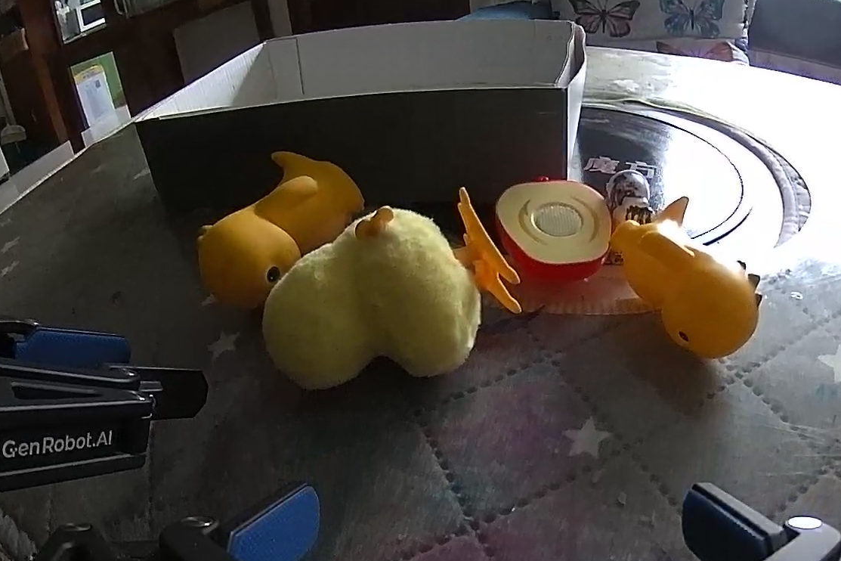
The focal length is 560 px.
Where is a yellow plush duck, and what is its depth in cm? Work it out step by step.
Pixel: (388, 290)
Edge pixels: (282, 371), (491, 241)
Size in the image = √((491 - 282)² + (371 - 241)²) = 246 px
True size ≈ 8.9 cm
Distance from the camera = focal length · true size / size in the image = 560 · 8.9 / 246 = 20.3 cm
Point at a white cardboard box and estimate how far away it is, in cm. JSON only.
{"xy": [422, 110], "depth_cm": 27.0}
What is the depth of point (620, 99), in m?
0.452
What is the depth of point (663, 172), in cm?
34.6
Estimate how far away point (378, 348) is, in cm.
19.6
